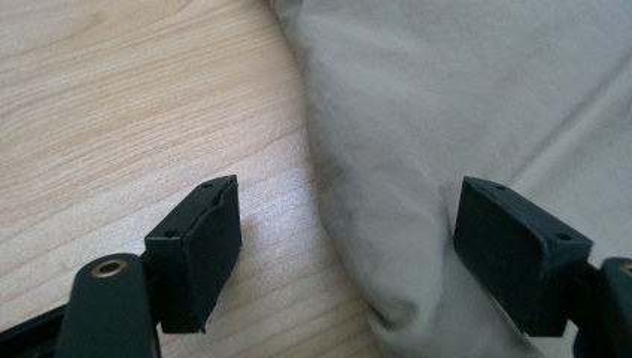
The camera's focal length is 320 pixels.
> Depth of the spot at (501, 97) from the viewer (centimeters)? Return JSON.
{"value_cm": 12.9}
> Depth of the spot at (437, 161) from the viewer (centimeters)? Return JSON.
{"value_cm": 10.9}
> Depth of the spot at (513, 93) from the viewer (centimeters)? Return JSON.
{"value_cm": 13.1}
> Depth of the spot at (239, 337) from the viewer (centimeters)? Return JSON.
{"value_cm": 9.3}
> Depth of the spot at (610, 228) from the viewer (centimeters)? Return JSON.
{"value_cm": 9.9}
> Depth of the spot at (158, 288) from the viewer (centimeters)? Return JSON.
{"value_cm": 6.4}
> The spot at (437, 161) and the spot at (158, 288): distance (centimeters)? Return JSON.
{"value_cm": 8.9}
